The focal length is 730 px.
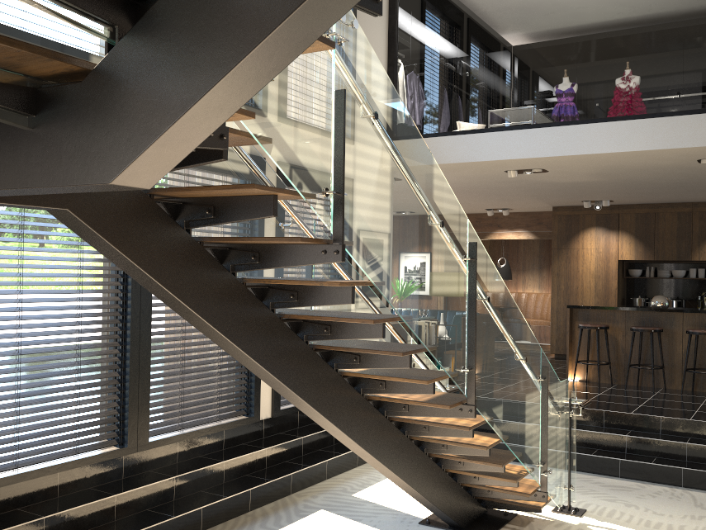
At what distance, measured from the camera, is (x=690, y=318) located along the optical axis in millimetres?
9295

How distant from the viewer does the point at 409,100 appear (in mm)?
30432

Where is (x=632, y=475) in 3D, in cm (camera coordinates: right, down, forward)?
(270, 204, 706)

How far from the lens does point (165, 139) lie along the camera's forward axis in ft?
5.18

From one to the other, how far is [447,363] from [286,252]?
52.8 inches

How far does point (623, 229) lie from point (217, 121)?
11959 millimetres

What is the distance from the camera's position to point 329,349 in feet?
12.5

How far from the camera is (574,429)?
609cm

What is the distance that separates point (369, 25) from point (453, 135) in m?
1.65

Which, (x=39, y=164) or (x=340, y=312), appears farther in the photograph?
(x=340, y=312)

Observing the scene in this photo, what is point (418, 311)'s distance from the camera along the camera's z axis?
3699 millimetres

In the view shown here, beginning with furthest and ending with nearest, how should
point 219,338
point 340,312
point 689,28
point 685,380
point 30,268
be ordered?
point 689,28 → point 685,380 → point 30,268 → point 340,312 → point 219,338

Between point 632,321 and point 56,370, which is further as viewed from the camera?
point 632,321

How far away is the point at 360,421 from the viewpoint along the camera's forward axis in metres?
4.23

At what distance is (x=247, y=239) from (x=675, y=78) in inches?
1177

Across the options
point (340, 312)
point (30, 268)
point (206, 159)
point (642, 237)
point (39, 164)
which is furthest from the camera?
point (642, 237)

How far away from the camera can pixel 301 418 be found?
7476mm

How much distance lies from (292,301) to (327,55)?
1139mm

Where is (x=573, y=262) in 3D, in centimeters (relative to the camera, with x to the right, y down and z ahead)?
(390, -4, 1292)

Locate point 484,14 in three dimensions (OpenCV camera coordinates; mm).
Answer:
(5742, -10957, 32039)

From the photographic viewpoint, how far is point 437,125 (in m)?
31.1

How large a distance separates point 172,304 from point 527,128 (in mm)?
5900

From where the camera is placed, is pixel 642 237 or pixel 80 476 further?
pixel 642 237
